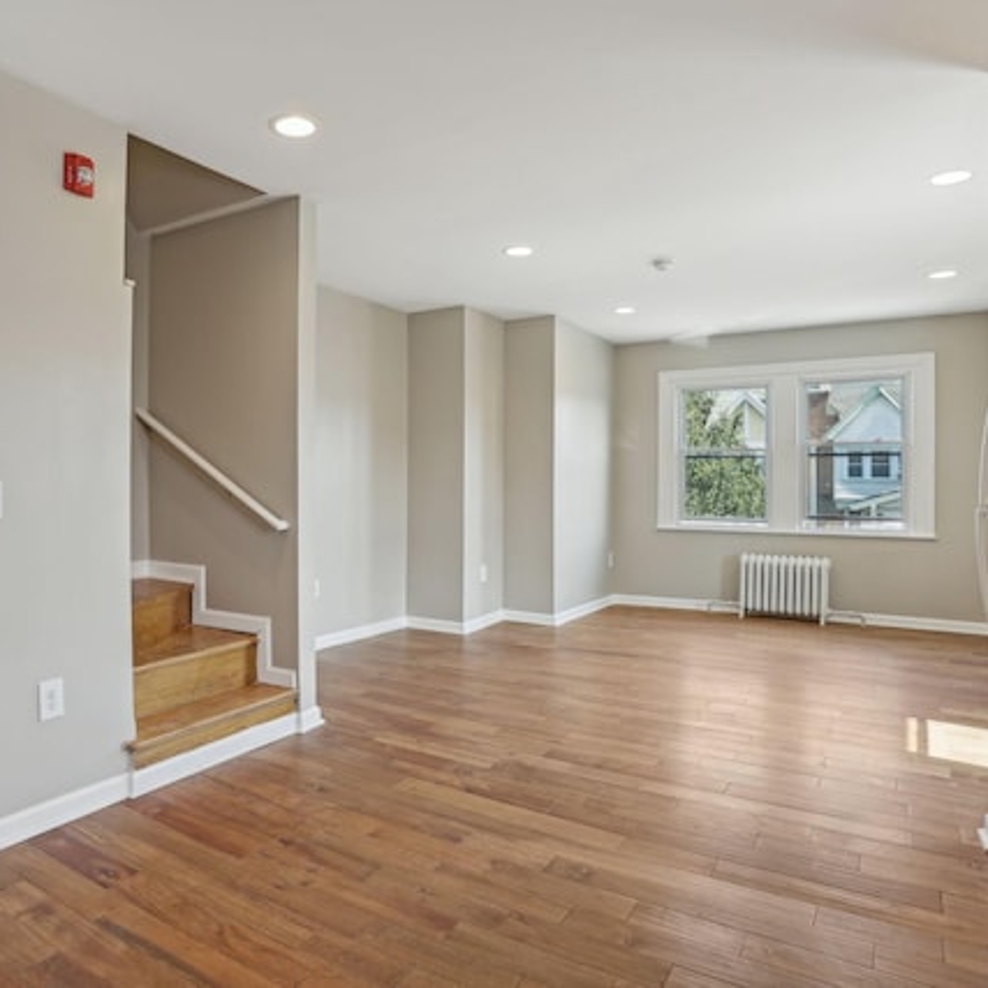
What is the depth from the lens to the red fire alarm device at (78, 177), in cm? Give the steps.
Edges: (78, 152), (78, 197)
Real size across the view ≈ 15.5 cm
Size in the image = 197 − 152 = 45 px
Focal length ≈ 770 px
Depth = focal length × real size / size in the image = 770 × 15.5 / 45 = 265.2 cm
